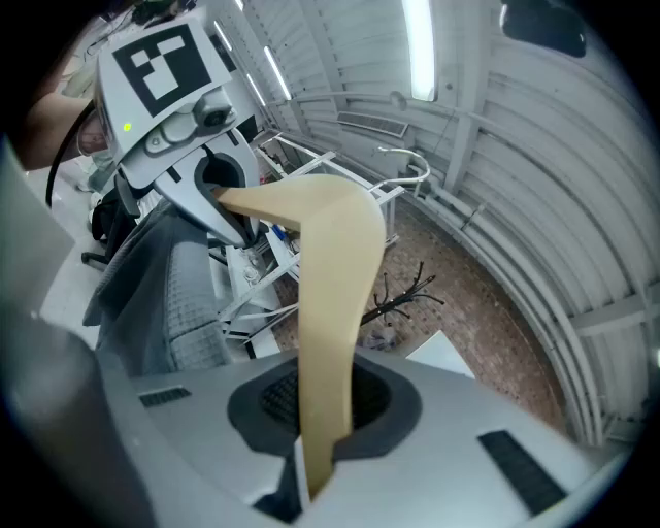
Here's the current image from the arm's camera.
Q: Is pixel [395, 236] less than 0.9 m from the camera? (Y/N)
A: N
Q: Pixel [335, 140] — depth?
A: Estimated at 2.63 m.
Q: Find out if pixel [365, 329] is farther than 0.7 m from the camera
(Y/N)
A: Y
